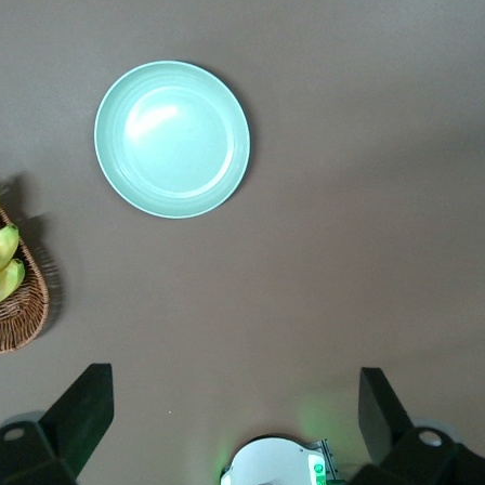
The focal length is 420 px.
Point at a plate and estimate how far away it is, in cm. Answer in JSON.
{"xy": [171, 135], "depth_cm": 55.4}
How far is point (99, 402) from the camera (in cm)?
13.8
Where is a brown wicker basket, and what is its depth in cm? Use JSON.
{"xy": [3, 328], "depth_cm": 63.0}
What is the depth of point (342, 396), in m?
0.700
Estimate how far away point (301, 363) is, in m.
0.676
